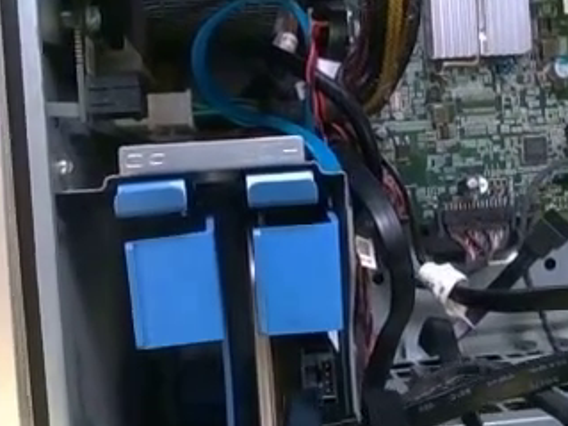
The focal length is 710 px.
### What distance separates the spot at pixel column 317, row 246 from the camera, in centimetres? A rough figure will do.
17

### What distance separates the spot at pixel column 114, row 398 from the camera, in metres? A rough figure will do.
0.22

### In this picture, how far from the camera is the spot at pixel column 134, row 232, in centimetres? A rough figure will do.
17

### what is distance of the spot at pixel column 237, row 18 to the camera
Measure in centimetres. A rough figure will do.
23

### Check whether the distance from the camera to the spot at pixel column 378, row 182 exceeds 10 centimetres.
yes

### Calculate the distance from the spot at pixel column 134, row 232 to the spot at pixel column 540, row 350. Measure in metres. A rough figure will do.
0.22

